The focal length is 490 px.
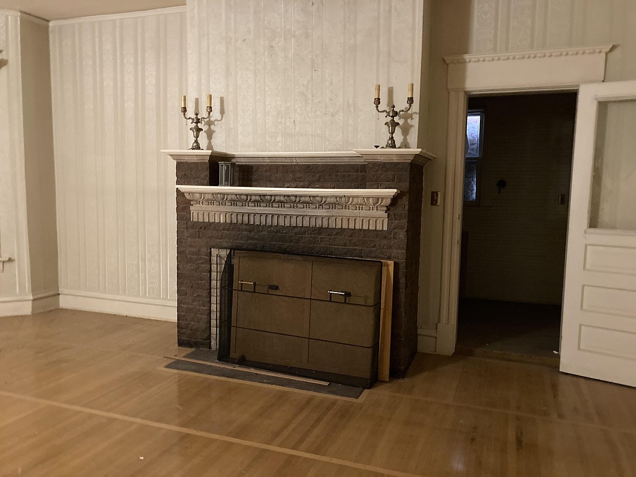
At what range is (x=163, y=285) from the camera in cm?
464

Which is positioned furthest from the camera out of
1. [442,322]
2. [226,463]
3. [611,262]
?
[442,322]

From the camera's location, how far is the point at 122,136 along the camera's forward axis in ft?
15.2

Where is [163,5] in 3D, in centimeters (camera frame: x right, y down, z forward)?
(-136, -205, 430)

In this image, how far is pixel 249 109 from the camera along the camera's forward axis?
380 centimetres

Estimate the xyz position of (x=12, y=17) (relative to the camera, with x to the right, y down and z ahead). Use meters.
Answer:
(-2.81, -2.03, 4.48)

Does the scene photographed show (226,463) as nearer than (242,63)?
Yes

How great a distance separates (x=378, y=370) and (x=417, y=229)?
107cm

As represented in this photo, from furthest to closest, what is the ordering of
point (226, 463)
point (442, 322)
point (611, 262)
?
point (442, 322) > point (611, 262) > point (226, 463)

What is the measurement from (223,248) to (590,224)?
104 inches

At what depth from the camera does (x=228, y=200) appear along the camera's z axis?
12.1 feet

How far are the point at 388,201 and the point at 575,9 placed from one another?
1854 mm

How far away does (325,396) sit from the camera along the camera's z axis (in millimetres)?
3027

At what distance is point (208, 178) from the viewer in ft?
12.2

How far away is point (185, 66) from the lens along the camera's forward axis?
435 cm

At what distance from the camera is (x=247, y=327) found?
11.6ft

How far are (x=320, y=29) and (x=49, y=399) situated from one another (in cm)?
303

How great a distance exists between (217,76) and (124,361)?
227 cm

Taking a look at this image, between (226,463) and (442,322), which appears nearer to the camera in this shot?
(226,463)

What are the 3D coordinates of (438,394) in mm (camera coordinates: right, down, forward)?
(765, 986, 3093)

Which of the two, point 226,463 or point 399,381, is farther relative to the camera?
point 399,381

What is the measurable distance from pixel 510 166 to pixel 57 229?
492cm

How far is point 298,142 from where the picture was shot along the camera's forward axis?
3.69 m
